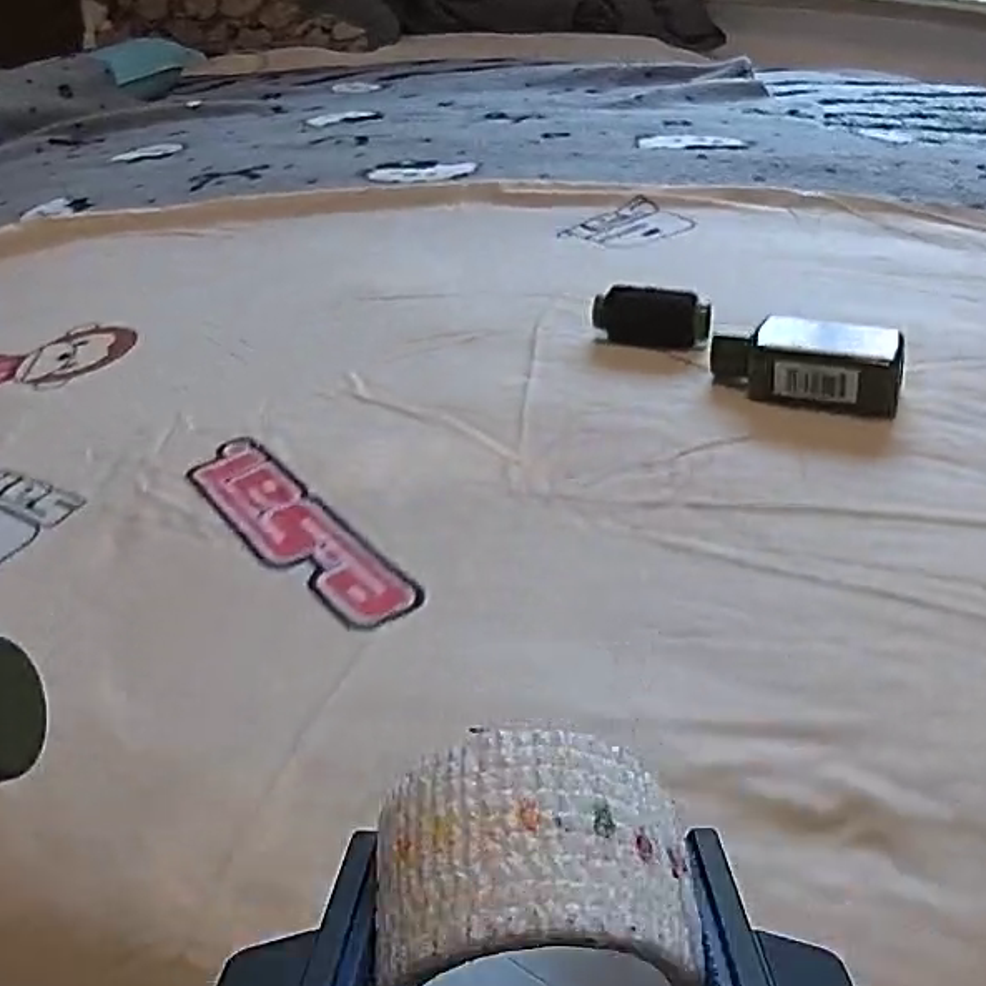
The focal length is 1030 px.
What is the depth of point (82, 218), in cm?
74.9
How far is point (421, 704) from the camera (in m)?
0.28
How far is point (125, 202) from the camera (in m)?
0.81
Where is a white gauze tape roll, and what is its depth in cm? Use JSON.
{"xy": [536, 920], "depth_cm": 9.0}
